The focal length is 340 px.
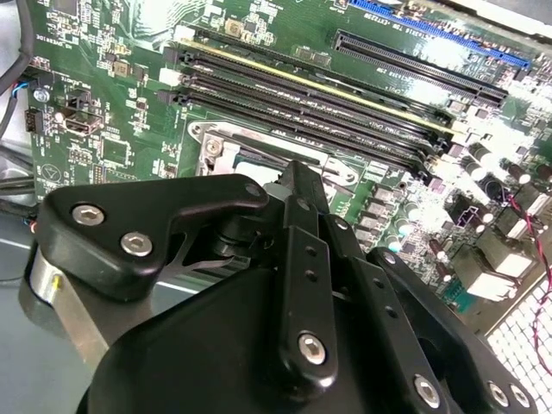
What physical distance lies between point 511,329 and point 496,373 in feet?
0.48

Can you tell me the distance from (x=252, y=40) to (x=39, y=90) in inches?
4.80

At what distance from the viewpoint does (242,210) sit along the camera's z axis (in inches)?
4.22

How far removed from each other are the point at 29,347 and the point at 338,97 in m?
0.22

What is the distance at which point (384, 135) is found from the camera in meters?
0.19

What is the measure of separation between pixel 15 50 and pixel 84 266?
19.3 centimetres

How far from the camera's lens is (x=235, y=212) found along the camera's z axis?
0.350ft

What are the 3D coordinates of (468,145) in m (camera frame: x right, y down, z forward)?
(0.110, -0.034, 0.193)

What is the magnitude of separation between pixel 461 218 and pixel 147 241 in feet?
0.63

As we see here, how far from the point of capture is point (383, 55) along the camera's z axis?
0.540 ft

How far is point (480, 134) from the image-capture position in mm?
189

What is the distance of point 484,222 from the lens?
0.20 meters

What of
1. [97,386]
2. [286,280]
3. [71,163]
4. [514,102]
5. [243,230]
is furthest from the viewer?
[71,163]

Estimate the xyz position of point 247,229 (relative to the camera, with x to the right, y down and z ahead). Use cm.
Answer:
(-0.9, 0.8, 11.1)

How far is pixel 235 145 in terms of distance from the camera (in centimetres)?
19.4

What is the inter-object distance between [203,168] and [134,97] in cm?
5.5

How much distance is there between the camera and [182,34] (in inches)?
6.09

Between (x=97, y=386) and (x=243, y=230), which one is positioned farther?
(x=243, y=230)

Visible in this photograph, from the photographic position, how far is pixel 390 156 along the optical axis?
0.20 m

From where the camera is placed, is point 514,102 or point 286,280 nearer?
point 286,280

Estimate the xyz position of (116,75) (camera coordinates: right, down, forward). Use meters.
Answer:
(-0.086, -0.070, 0.184)

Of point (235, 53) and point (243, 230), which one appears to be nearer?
point (243, 230)

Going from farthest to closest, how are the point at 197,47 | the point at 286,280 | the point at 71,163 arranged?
the point at 71,163 → the point at 197,47 → the point at 286,280
